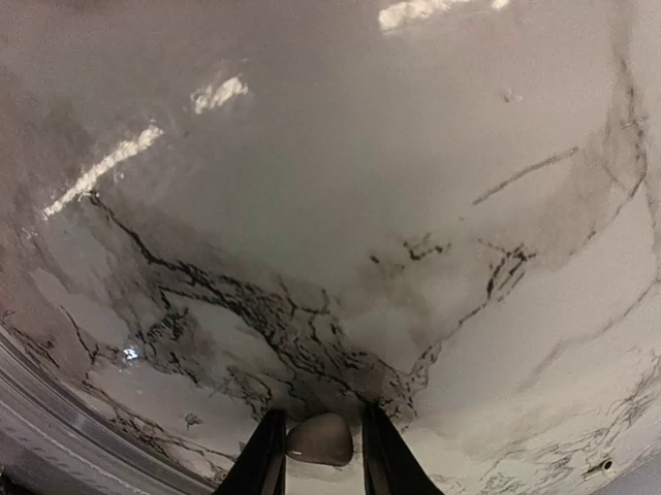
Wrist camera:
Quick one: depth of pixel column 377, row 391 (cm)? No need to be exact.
About 9 centimetres.
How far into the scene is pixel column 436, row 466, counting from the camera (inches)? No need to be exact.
About 5 inches.
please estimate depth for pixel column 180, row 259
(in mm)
About 61 millimetres.
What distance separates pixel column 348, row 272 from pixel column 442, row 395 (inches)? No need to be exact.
About 2 inches.
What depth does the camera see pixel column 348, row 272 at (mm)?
About 63 millimetres.
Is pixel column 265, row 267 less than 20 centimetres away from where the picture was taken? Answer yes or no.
Yes.
